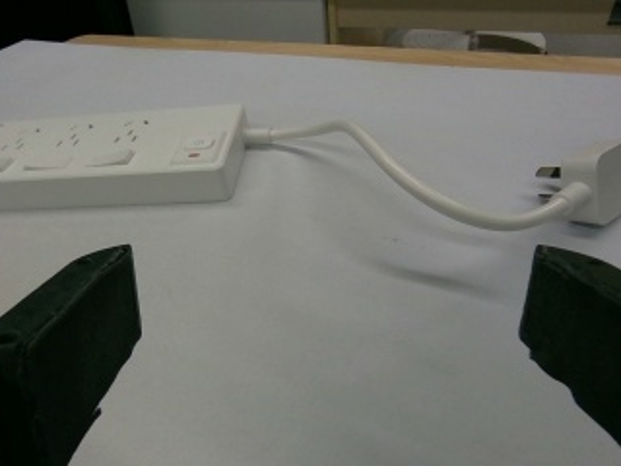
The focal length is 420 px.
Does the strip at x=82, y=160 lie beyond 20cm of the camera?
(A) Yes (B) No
A
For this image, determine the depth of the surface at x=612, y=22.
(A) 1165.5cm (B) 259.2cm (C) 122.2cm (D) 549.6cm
C
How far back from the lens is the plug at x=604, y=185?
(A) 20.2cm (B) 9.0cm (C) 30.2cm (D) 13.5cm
A
